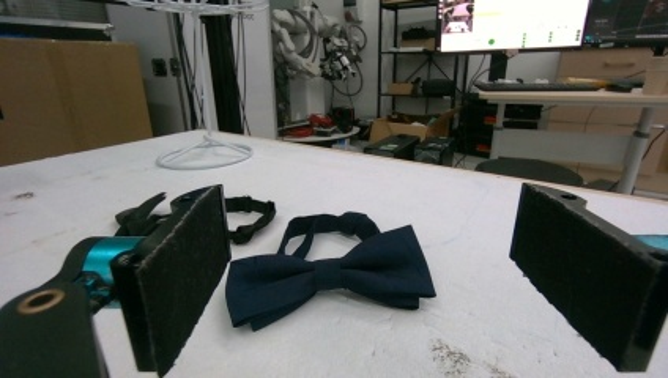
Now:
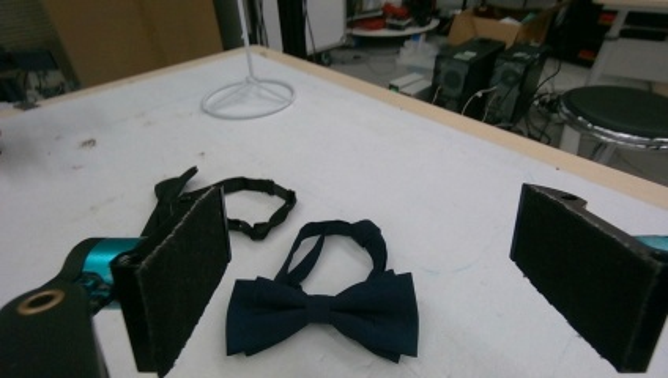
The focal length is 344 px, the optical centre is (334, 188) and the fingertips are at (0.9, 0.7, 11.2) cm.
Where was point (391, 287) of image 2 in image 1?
[396, 239]
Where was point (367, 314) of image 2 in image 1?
[378, 269]
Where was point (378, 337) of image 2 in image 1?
[395, 286]
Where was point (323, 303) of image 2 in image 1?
[332, 263]
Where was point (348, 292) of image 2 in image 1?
[355, 250]
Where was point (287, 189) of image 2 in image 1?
[265, 202]
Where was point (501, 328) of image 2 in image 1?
[501, 274]
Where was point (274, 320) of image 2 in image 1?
[281, 285]
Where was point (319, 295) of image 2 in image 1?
[324, 259]
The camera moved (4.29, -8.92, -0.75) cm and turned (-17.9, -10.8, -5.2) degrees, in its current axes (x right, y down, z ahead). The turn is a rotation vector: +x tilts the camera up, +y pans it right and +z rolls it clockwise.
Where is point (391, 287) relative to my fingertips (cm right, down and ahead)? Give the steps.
Same point in image 1: (396, 239)
Lens distortion: small
With the camera's turn undone = (396, 239) rotated by (17.9, 10.8, 5.2) degrees = (466, 139)
Disparity in y = 139 − 287 = -148 px
Pixels from centre = 139 − 188 = -49 px
Depth = (focal length × move down − pixels from centre × move ahead) / disparity = (344 × (-8.92) − (-49) × (-0.75)) / (-148) = (-3068.48 − 36.75) / (-148) = -3105.23 / (-148) = 21.0 cm
Right of the camera = (x − centre x) × depth / focal length = (391 − 334) × 21.0 / 344 = 3.5 cm
Down from the camera = (y − centre y) × depth / focal length = (287 − 188) × 21.0 / 344 = 6.0 cm
Offset = (right, down, depth) − fingertips = (3.5, 6.0, 21.0) − (0.9, 0.7, 11.2) = (2.6, 5.3, 9.8) cm
Between the fingers? no
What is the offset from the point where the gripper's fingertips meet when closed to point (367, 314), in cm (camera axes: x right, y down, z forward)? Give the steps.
Same point in image 1: (378, 269)
Lens distortion: small
With the camera's turn undone = (378, 269) rotated by (17.9, 10.8, 5.2) degrees = (442, 168)
Disparity in y = 168 − 314 = -146 px
Pixels from centre = 168 − 188 = -20 px
Depth = (focal length × move down − pixels from centre × move ahead) / disparity = (344 × (-8.92) − (-20) × (-0.75)) / (-146) = (-3068.48 − 15) / (-146) = -3083.48 / (-146) = 21.1 cm
Right of the camera = (x − centre x) × depth / focal length = (367 − 334) × 21.1 / 344 = 2.0 cm
Down from the camera = (y − centre y) × depth / focal length = (314 − 188) × 21.1 / 344 = 7.7 cm
Offset = (right, down, depth) − fingertips = (2.0, 7.7, 21.1) − (0.9, 0.7, 11.2) = (1.1, 7.0, 9.9) cm
Between the fingers? no
